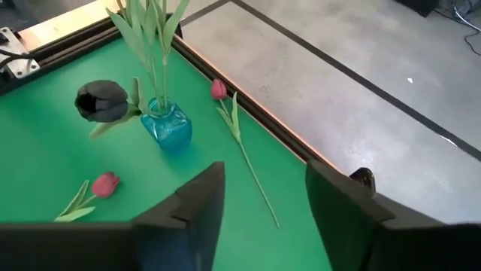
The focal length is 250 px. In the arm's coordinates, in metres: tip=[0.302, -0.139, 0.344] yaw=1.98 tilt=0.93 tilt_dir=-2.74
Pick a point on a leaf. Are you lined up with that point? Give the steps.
Leaf: pixel (83, 211)
Where the gripper would land if lowered vertically: (243, 259)
Error right in the picture ≈ -0.274 m
Error up in the picture ≈ 0.067 m
Picture right, in the arm's axes = (cos(yaw), sin(yaw)) = (cos(1.98), sin(1.98)) = (-0.398, 0.917)
Picture up, in the arm's axes = (-sin(yaw), cos(yaw)) = (-0.917, -0.398)
Move = error right * picture right + error up * picture up = -0.274 * (-0.398, 0.917) + 0.067 * (-0.917, -0.398) = (0.048, -0.278) m
Goal = tip + move = (0.302, -0.139) + (0.048, -0.278) = (0.350, -0.417) m
Length of the move = sqrt(0.048^2 + (-0.278)^2) = 0.282 m
Lined up (within 0.02 m)? 0.282 >= 0.02, so no
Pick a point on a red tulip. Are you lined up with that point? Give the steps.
Red tulip: pixel (219, 91)
Where the gripper would land if lowered vertically: (243, 259)
Error right in the picture ≈ -0.050 m
Error up in the picture ≈ 0.326 m
Picture right, in the arm's axes = (cos(yaw), sin(yaw)) = (cos(1.98), sin(1.98)) = (-0.398, 0.917)
Picture up, in the arm's axes = (-sin(yaw), cos(yaw)) = (-0.917, -0.398)
Move = error right * picture right + error up * picture up = -0.050 * (-0.398, 0.917) + 0.326 * (-0.917, -0.398) = (-0.279, -0.176) m
Goal = tip + move = (0.302, -0.139) + (-0.279, -0.176) = (0.023, -0.315) m
Length of the move = sqrt((-0.279)^2 + (-0.176)^2) = 0.330 m
Lined up (within 0.02 m)? 0.330 >= 0.02, so no
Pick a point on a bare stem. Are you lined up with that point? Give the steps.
Bare stem: pixel (271, 209)
Where the gripper would land if lowered vertically: (243, 259)
Error right in the picture ≈ 0.052 m
Error up in the picture ≈ 0.081 m
Picture right, in the arm's axes = (cos(yaw), sin(yaw)) = (cos(1.98), sin(1.98)) = (-0.398, 0.917)
Picture up, in the arm's axes = (-sin(yaw), cos(yaw)) = (-0.917, -0.398)
Move = error right * picture right + error up * picture up = 0.052 * (-0.398, 0.917) + 0.081 * (-0.917, -0.398) = (-0.095, 0.015) m
Goal = tip + move = (0.302, -0.139) + (-0.095, 0.015) = (0.207, -0.124) m
Length of the move = sqrt((-0.095)^2 + 0.015^2) = 0.096 m
Lined up (within 0.02 m)? 0.096 >= 0.02, so no
